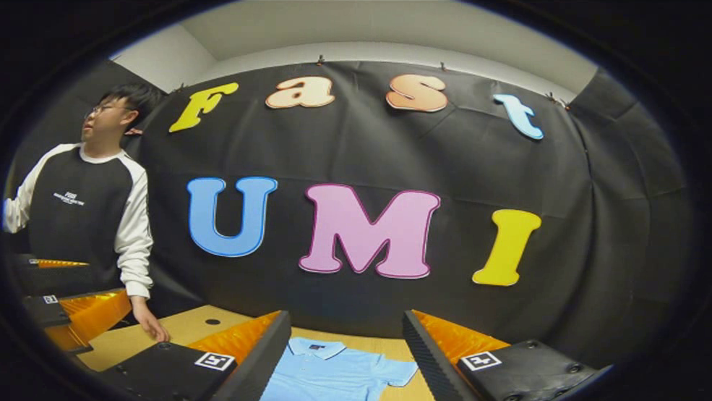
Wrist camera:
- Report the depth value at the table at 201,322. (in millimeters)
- 519 mm
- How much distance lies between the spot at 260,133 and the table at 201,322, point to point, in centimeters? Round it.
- 78 cm
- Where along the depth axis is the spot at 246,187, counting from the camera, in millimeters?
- 570 mm
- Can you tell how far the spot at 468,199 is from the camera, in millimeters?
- 559 mm
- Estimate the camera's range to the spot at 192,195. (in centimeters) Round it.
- 59 cm
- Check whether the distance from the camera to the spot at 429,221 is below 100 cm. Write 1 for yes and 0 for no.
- 1
